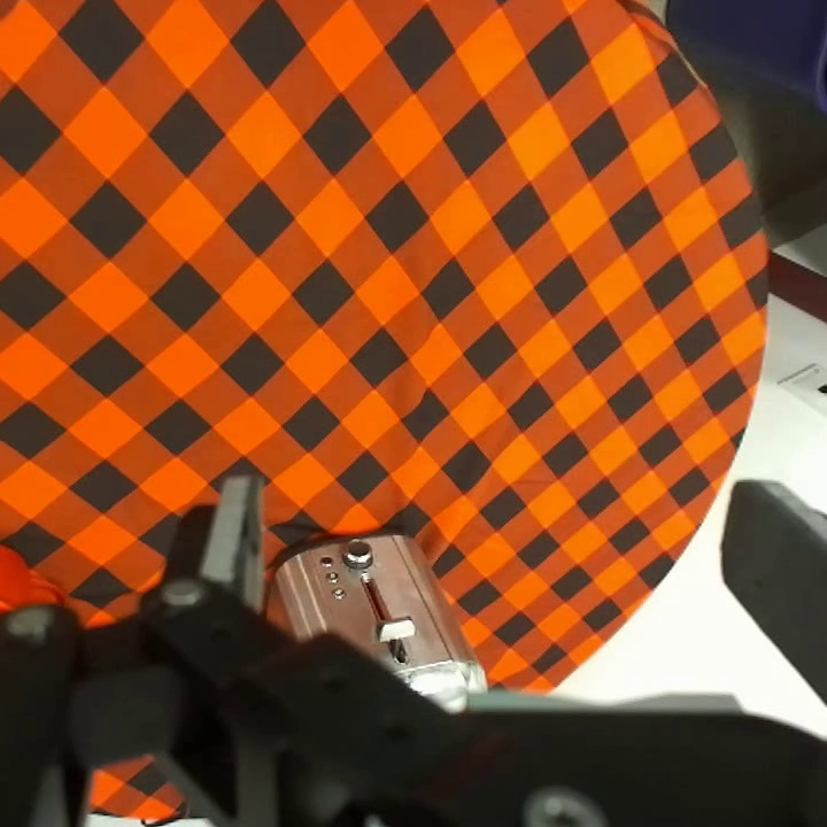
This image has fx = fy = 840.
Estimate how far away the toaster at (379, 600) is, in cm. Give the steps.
Physical size: about 18.0 cm
Opposite edges: (288, 557), (468, 642)
Apparent size = sqrt((468 - 288)^2 + (642 - 557)^2) = 199 px
Depth = focal length * physical size / apparent size = 840 * 18.0 / 199 = 76.0 cm
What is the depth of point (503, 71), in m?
0.62
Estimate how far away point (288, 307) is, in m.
0.67
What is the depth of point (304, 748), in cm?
8.7
